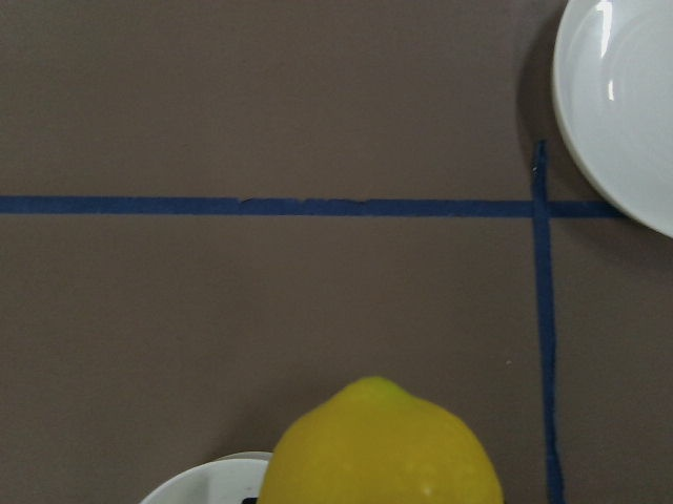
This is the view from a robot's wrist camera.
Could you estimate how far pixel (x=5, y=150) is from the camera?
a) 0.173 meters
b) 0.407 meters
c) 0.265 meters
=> c
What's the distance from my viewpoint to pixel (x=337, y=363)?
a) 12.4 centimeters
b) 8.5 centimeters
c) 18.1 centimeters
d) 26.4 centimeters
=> d
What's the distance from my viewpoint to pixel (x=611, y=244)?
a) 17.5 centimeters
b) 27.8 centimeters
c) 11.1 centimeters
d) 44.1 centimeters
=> b
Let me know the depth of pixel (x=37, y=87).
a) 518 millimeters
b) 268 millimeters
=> b
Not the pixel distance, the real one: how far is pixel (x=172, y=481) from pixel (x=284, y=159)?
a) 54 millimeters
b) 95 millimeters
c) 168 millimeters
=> c
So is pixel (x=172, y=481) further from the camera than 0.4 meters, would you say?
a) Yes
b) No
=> b
